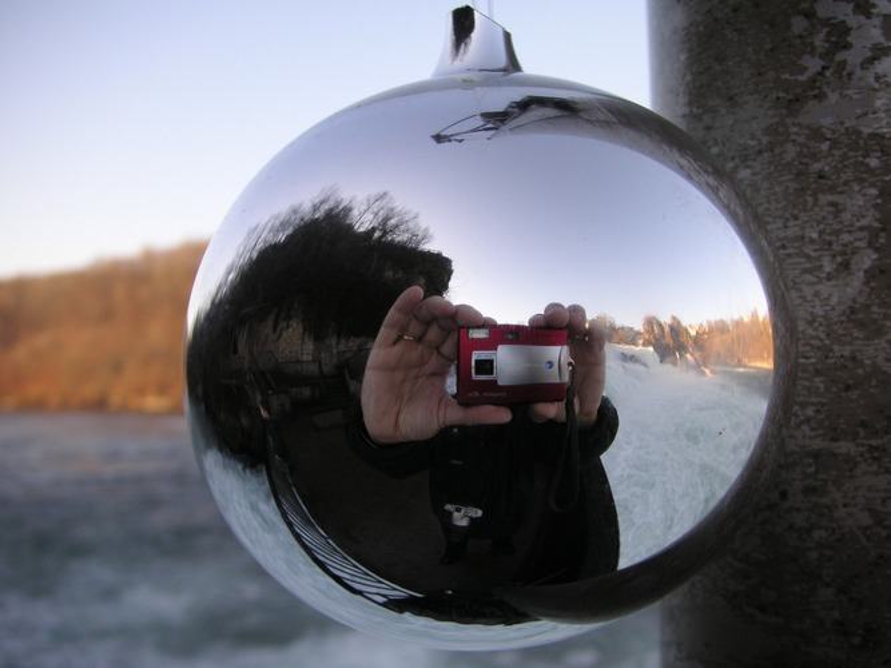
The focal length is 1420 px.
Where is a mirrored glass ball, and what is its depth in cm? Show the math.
Location: (501, 255)
Endpoints: (261, 560), (699, 148)
Size in the image = √((699 - 261)² + (560 - 148)²) = 601 px
Real size ≈ 11.8 cm
Depth = focal length × real size / size in the image = 1420 × 11.8 / 601 = 27.9 cm
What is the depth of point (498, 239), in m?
0.264
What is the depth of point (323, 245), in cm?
27.5
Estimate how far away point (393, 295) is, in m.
0.265
